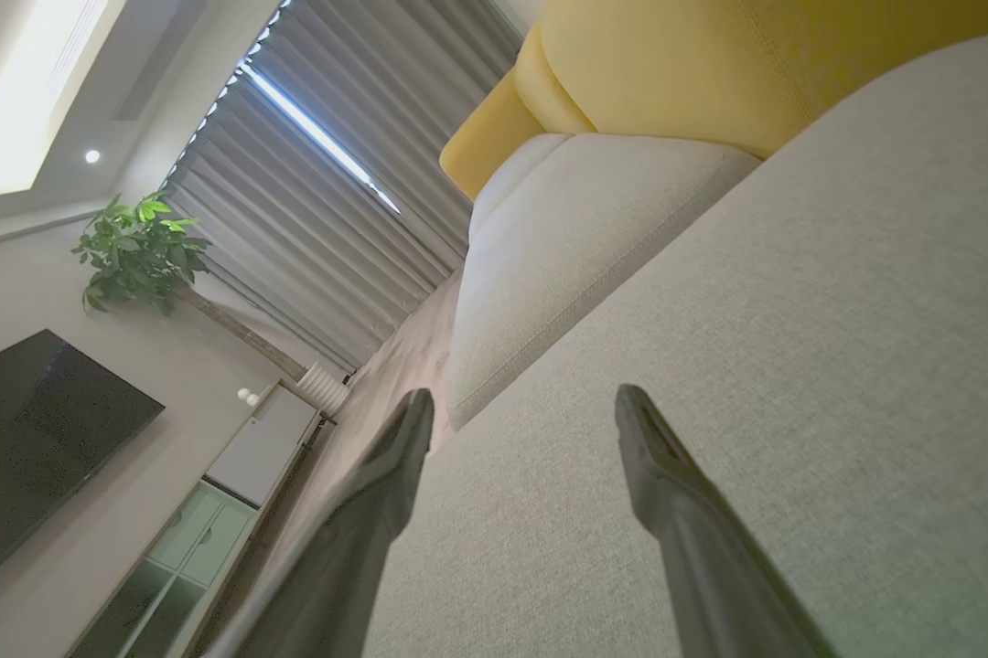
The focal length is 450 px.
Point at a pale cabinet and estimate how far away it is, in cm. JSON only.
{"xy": [235, 475], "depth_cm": 226.8}
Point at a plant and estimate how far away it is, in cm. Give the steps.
Location: (139, 247)
Edges: (76, 247), (204, 254)
Size in pixels = sqrt((204 - 76)^2 + (254 - 247)^2) = 128 px
Physical size: about 74.8 cm
Distance = focal length * physical size / size in pixels = 450 * 74.8 / 128 = 263.0 cm
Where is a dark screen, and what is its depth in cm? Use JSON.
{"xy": [16, 447], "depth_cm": 183.5}
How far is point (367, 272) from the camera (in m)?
3.71
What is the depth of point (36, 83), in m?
2.20
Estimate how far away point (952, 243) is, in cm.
19.4
